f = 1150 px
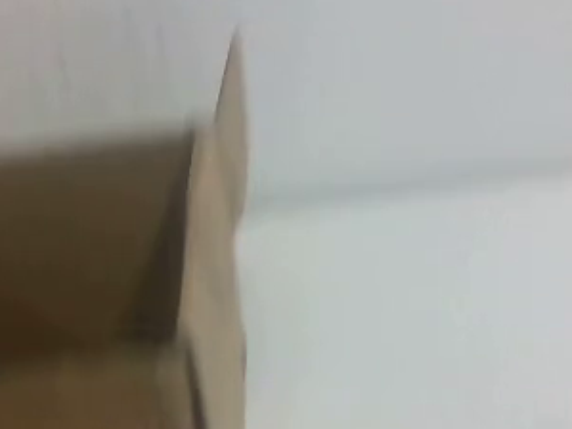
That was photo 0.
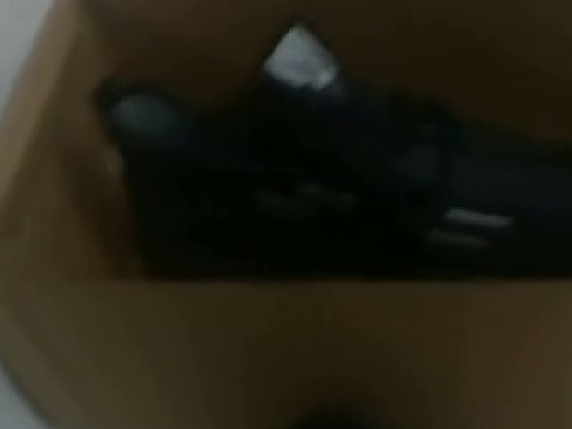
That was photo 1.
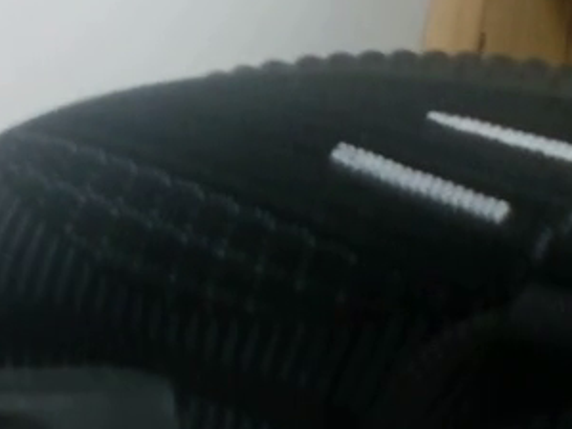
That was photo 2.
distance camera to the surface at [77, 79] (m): 0.56
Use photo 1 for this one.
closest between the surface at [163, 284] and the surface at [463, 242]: surface at [163, 284]
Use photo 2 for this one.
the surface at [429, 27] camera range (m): 0.35
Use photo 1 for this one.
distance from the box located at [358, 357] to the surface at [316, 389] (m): 0.03
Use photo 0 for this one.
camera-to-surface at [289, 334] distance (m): 0.61
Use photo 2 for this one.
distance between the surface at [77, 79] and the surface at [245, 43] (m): 0.09
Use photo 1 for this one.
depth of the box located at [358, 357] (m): 0.45
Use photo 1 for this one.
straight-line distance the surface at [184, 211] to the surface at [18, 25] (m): 0.32
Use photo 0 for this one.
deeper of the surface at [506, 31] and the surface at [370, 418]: surface at [506, 31]
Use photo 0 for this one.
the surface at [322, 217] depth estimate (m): 0.76
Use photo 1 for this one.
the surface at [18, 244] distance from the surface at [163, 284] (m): 0.11
